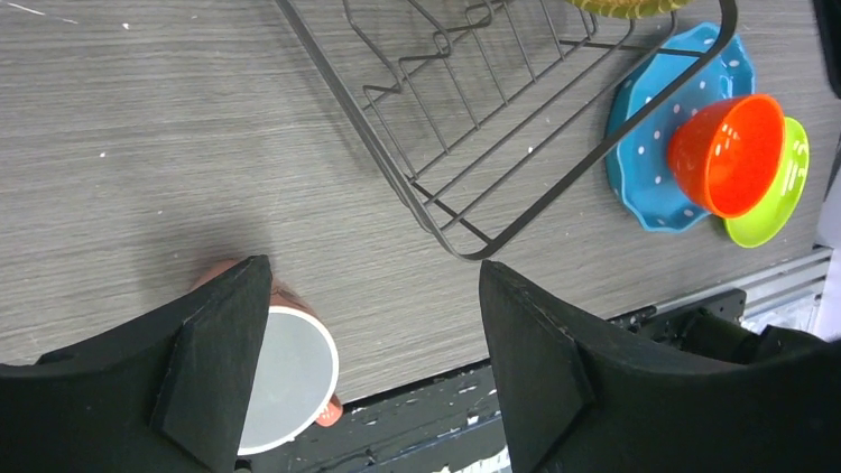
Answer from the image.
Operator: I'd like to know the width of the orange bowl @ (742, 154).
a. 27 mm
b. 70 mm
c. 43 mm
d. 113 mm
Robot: d
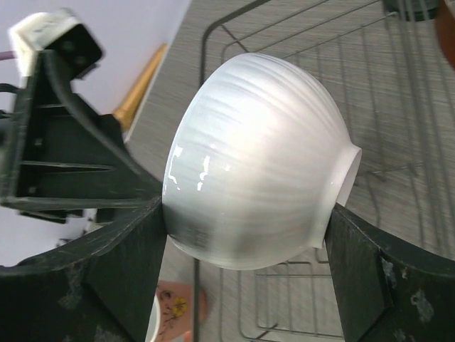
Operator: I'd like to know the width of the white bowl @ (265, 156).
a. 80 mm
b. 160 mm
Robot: a
